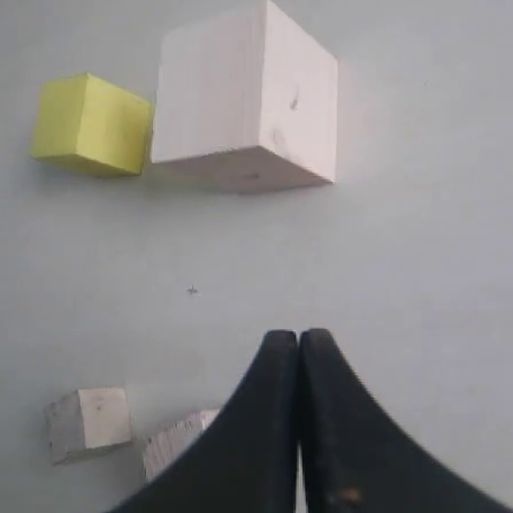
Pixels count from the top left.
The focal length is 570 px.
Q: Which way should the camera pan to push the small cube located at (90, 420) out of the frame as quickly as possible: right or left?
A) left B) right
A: B
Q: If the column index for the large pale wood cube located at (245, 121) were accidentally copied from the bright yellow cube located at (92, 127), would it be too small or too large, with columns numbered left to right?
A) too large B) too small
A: B
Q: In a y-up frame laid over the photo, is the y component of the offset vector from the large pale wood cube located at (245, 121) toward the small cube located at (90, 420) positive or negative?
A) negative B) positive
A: A
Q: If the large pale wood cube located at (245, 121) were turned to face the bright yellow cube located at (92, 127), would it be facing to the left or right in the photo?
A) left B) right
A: A
